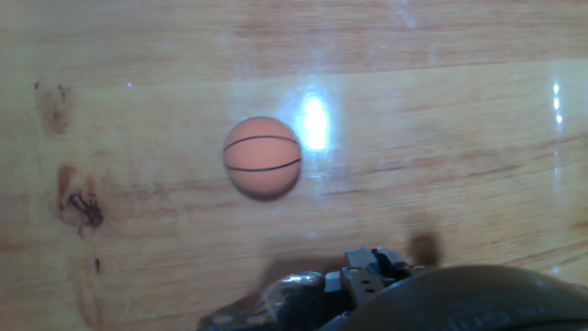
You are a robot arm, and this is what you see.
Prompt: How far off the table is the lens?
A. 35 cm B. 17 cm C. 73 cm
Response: A

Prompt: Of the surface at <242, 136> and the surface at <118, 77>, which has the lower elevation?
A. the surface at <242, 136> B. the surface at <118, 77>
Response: B

